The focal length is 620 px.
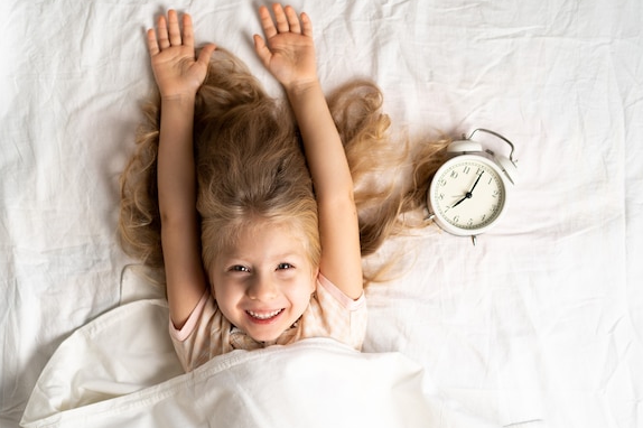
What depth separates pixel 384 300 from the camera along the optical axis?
1234mm

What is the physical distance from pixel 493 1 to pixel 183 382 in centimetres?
98

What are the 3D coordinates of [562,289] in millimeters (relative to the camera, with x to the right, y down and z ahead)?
(488, 153, 1240)

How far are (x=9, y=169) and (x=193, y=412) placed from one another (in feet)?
1.96

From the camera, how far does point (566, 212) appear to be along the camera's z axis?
1.26 metres

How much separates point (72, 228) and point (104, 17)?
0.43 metres

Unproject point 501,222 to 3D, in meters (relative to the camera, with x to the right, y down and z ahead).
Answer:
(0.37, 0.02, 1.25)

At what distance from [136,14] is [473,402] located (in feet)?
3.37

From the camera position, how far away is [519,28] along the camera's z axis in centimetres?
127

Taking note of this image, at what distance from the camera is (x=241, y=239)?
1.03m

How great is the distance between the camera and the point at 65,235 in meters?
1.22

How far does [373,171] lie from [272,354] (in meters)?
0.42

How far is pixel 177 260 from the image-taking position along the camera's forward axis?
1.15 metres

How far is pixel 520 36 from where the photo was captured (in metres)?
1.27

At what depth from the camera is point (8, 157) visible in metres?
1.21

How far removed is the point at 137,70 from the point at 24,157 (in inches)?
11.1

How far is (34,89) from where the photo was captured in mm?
1228

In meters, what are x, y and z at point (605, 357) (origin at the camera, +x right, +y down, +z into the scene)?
(0.57, 0.29, 1.22)
